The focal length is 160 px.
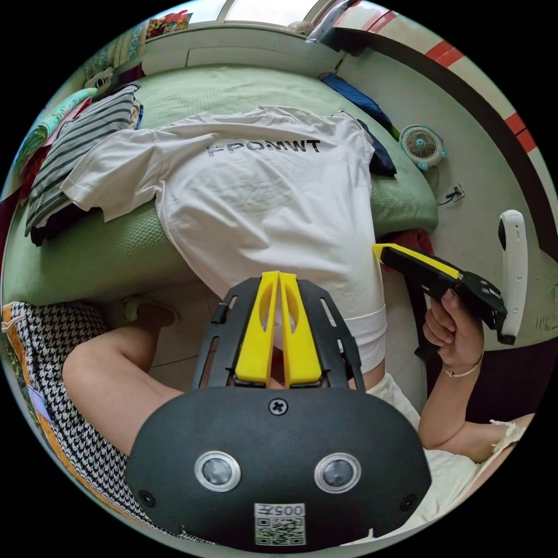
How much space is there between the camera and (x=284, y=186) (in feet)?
0.895

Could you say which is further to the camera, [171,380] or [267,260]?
[171,380]

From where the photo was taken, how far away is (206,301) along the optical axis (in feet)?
2.132

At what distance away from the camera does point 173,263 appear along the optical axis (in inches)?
10.09

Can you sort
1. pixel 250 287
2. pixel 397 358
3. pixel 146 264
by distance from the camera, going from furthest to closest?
pixel 397 358 → pixel 146 264 → pixel 250 287

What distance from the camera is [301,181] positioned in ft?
0.937

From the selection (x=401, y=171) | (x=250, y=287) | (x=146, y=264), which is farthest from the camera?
(x=401, y=171)

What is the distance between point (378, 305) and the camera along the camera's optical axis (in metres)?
0.242

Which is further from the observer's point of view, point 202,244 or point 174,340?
point 174,340

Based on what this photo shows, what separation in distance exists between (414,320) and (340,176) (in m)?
1.214

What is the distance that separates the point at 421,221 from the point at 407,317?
750 millimetres

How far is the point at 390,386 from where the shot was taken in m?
0.261

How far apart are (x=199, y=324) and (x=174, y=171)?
1.880ft

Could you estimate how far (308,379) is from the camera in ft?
0.204

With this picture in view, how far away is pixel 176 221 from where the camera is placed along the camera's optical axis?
0.218 m

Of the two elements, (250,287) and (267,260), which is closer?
(250,287)

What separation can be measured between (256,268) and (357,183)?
328 mm

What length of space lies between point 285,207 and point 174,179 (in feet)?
0.692

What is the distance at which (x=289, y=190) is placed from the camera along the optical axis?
275 millimetres

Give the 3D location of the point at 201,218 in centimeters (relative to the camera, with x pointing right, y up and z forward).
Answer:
(-12.9, 10.6, 23.1)

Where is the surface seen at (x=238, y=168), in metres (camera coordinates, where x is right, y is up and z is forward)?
(-0.082, 0.216, 0.253)

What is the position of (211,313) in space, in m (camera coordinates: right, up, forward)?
(-0.301, -0.119, 0.648)

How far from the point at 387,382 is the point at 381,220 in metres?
0.422
